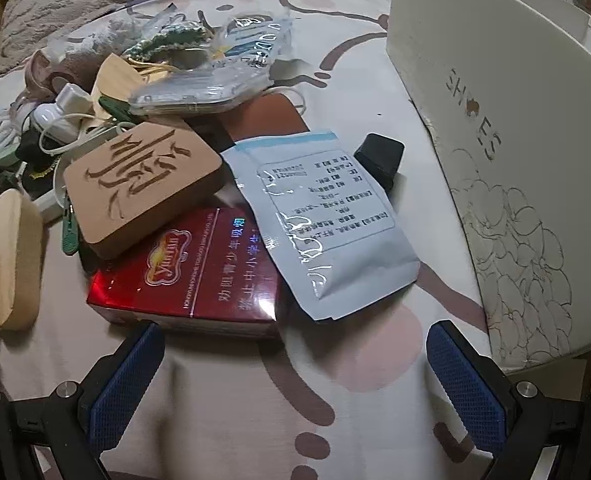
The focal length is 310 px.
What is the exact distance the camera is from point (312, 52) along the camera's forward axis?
25.1 cm

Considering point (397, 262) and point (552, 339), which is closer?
point (552, 339)

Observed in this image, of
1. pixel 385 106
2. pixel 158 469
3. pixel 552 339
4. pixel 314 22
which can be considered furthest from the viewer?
pixel 314 22

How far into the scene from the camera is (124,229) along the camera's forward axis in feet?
0.399

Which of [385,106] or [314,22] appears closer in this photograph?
[385,106]

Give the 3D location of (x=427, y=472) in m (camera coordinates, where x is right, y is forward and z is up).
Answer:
(0.056, 0.096, -0.100)

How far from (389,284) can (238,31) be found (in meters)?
0.238

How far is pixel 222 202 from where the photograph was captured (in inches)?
5.94

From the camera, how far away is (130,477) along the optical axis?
94mm

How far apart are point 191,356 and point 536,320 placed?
14.2 centimetres

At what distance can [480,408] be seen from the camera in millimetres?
68

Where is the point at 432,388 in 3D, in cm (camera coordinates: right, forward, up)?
(6.0, 11.5, -6.5)

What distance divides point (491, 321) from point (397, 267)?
0.177ft

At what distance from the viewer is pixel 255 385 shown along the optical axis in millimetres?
119

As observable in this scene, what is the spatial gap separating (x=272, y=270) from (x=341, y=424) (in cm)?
7.0

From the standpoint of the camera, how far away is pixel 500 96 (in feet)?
0.328

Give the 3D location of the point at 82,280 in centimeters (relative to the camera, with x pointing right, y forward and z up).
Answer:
(-12.0, 14.4, -2.3)

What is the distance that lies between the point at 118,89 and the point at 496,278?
0.255 m

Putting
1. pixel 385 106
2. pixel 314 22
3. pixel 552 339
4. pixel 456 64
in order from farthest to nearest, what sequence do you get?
1. pixel 314 22
2. pixel 385 106
3. pixel 456 64
4. pixel 552 339

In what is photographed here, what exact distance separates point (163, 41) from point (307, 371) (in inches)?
10.45

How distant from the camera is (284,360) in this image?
125 mm

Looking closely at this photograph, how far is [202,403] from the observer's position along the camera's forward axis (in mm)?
115

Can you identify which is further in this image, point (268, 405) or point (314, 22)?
point (314, 22)
